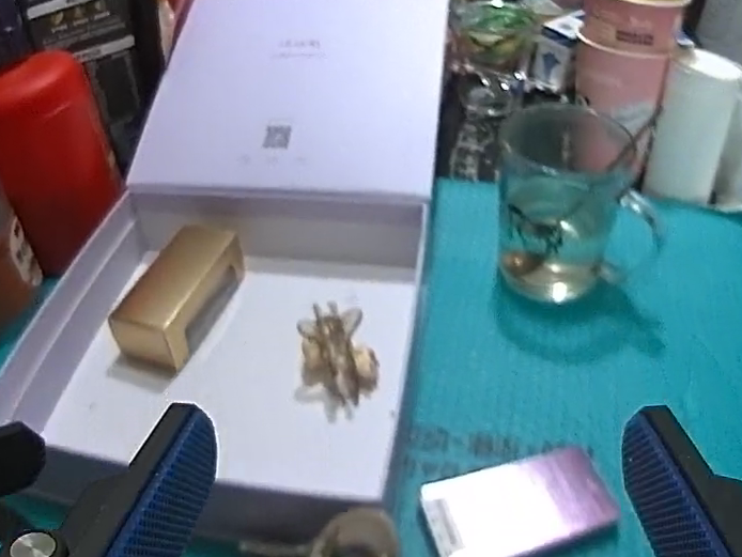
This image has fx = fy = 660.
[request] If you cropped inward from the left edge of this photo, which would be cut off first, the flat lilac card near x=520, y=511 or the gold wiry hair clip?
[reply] The gold wiry hair clip
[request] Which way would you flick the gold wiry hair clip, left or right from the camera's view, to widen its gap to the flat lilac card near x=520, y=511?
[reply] Left
